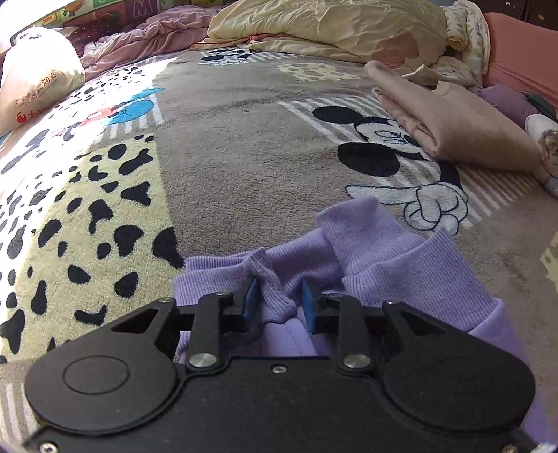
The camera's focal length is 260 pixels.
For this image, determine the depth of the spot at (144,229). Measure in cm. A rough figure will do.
18 cm

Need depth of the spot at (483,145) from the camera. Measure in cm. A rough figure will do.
25 cm

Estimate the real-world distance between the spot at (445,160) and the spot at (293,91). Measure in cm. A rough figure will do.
26 cm

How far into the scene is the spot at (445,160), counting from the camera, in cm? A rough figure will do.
26 cm

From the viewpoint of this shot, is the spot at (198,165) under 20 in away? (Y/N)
Y

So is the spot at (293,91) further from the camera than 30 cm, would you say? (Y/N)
Y

